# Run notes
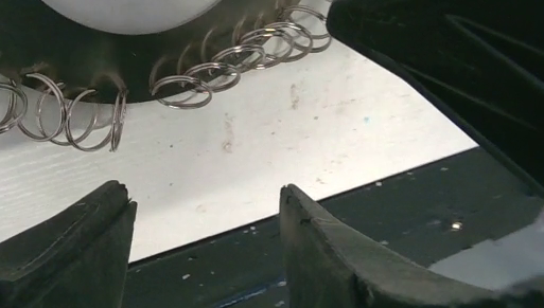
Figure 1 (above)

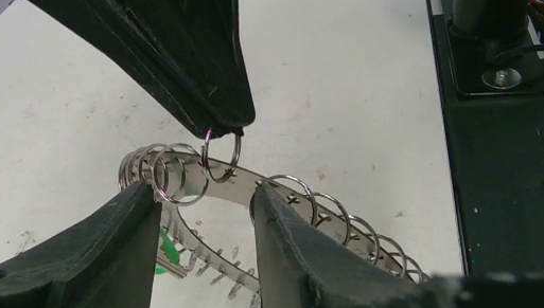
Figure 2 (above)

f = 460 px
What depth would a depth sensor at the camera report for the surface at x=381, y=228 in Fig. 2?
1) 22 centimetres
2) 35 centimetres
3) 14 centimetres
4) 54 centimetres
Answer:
2) 35 centimetres
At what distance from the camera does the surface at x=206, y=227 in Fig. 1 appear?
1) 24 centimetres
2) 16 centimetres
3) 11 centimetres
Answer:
1) 24 centimetres
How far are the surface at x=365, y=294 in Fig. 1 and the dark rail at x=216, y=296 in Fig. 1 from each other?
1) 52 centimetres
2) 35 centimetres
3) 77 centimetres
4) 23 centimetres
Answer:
4) 23 centimetres
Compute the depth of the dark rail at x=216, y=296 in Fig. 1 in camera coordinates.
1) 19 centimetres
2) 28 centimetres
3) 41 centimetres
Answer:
2) 28 centimetres
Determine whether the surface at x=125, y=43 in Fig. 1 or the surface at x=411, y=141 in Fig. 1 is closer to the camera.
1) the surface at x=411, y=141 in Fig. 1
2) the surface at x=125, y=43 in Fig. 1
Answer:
2) the surface at x=125, y=43 in Fig. 1
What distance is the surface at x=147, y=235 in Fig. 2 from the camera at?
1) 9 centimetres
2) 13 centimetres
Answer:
2) 13 centimetres
